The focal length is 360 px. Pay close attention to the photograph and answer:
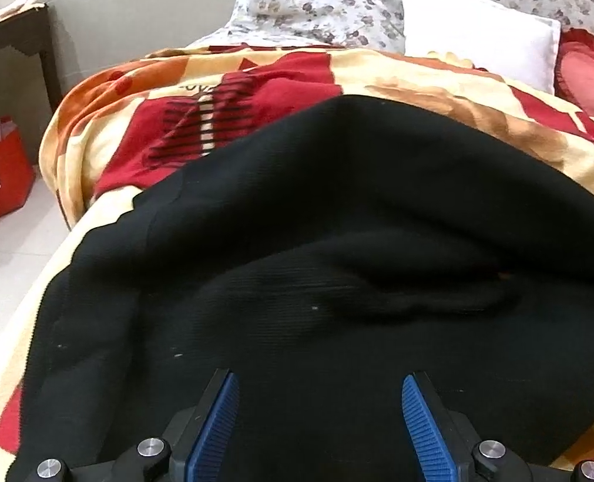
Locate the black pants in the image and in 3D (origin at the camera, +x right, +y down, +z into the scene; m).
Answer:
(353,273), at (0.030, 0.017, 0.190)

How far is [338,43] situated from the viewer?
30.45 inches

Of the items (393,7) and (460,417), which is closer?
(460,417)

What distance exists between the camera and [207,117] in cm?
31.1

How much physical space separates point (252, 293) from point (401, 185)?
101 mm

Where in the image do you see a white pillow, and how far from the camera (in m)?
(476, 35), 0.631 m

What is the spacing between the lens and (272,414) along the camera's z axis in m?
0.149

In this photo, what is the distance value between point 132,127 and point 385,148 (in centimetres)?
25.6

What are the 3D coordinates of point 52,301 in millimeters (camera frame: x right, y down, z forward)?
(-138, 28, 168)

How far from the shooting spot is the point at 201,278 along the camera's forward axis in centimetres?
19.4

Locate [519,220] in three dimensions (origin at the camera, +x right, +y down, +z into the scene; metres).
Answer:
(0.123, -0.015, 0.175)

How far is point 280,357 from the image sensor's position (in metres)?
0.168

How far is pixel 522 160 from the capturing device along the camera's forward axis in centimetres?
16.8

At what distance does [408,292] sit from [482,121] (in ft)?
0.612

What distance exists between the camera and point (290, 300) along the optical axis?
18.3cm

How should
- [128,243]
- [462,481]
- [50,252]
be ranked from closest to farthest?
[462,481] < [128,243] < [50,252]

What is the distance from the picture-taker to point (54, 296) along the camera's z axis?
0.170 metres

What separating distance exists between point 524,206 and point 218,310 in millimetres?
175

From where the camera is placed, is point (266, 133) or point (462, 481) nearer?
point (462, 481)
